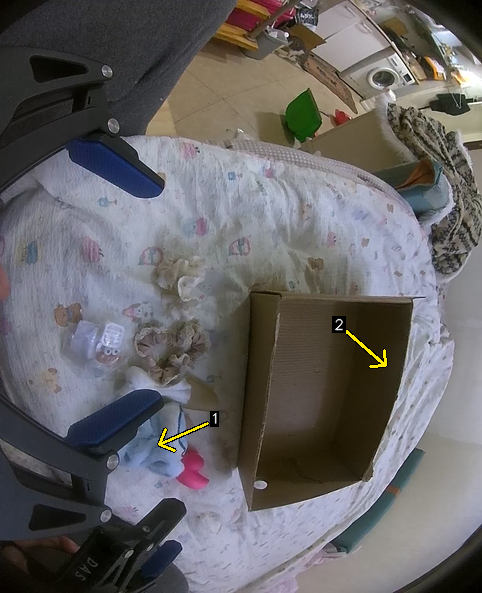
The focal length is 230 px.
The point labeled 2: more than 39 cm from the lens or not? no
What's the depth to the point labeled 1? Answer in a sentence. The point labeled 1 lies at roughly 16.5 cm from the camera.
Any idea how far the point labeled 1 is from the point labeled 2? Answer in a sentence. As the crow flies, the point labeled 1 to the point labeled 2 is 28.2 cm.
